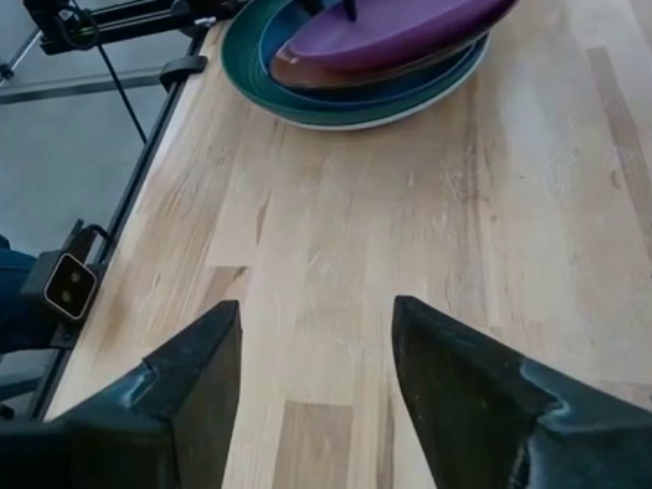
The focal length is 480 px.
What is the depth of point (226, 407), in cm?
8.8
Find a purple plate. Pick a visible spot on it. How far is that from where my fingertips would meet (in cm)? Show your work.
Where the fingertips would meet: at (321, 326), depth ≈ 10.9 cm
Purple plate: at (442, 9), depth ≈ 35.5 cm
Forward = object depth − fingertip depth = 35.5 − 10.9 = 24.6 cm
Right of the fingertips ≈ 11.5 cm
Down from the fingertips ≈ -19.5 cm
Total distance = √(forward² + right² + down²) = √(24.6² + 11.5² + (-19.5)²) = 33.4 cm
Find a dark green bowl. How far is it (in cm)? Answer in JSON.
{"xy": [247, 74], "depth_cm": 45.7}
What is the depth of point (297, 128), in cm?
45.9
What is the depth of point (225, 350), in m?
0.08
